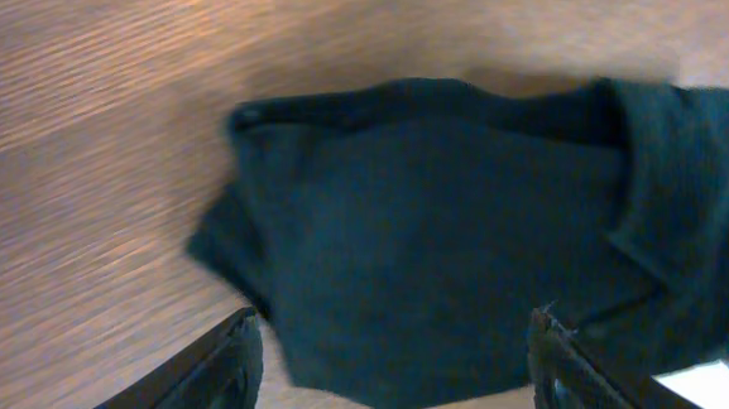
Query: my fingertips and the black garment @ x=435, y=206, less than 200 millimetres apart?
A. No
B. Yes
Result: B. Yes
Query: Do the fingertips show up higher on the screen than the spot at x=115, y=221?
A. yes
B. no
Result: B. no
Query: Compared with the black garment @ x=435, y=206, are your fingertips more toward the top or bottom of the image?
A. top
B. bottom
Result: B. bottom
